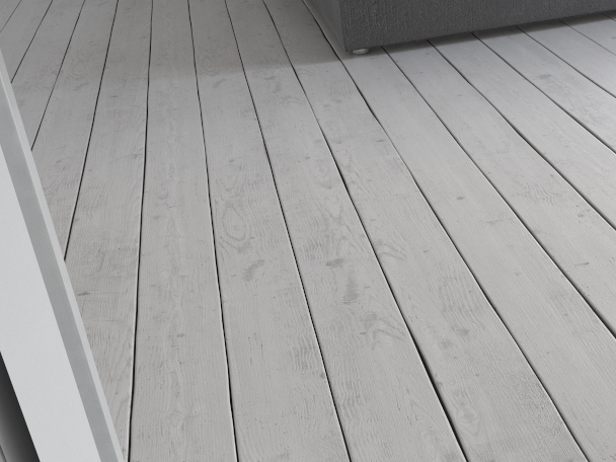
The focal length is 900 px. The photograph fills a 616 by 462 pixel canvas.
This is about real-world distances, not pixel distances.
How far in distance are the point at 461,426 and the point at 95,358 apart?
2.39ft

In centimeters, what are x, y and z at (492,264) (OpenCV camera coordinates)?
(39, 7, 186)

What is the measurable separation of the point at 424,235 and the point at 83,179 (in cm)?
105

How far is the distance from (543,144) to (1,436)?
1.84 meters

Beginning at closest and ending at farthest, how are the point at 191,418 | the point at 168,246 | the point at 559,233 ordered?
the point at 191,418
the point at 559,233
the point at 168,246

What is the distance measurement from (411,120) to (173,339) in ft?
3.91

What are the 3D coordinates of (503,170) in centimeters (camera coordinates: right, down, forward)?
(50, -15, 227)

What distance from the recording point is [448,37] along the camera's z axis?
337cm

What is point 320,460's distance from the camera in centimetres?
140

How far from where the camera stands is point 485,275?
1825mm

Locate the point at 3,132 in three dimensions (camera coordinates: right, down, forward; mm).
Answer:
(-318, -103, 970)

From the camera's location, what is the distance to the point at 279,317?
1786mm

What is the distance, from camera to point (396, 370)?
5.18 ft

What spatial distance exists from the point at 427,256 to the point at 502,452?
64 centimetres

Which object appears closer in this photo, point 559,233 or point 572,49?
point 559,233

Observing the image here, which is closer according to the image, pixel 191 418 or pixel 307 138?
pixel 191 418

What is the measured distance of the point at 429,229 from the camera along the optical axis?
6.67ft

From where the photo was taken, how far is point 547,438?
1.37 metres

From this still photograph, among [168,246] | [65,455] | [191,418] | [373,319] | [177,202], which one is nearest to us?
[65,455]

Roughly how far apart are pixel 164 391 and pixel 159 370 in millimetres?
71

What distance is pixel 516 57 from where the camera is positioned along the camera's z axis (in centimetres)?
308

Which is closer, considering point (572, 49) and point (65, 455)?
point (65, 455)

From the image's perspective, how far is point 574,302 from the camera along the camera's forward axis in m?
1.69
